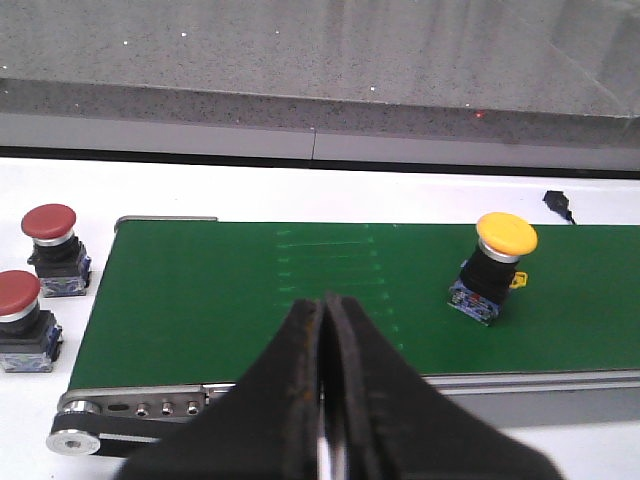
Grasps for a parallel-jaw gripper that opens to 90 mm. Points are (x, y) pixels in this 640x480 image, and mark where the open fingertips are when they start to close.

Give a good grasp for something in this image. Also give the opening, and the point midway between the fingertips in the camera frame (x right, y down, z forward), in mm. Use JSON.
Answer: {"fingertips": [[451, 244], [537, 282]], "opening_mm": 61, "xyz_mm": [120, 31, 343]}

